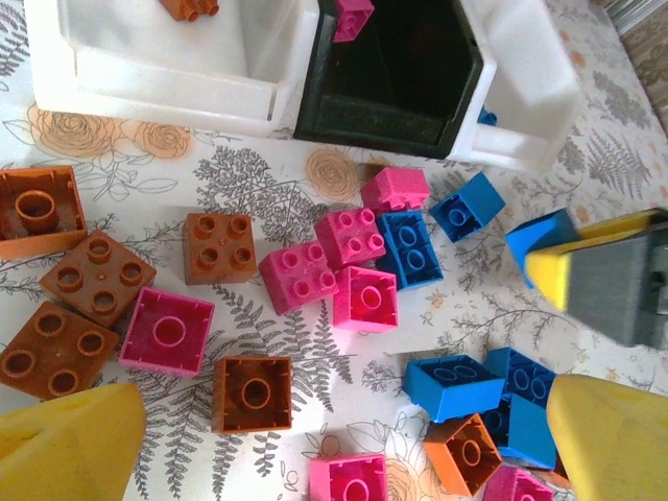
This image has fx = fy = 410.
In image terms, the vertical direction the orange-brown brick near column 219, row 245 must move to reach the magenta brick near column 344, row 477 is down.
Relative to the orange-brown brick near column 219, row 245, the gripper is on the right.
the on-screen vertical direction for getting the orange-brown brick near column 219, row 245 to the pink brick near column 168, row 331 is down
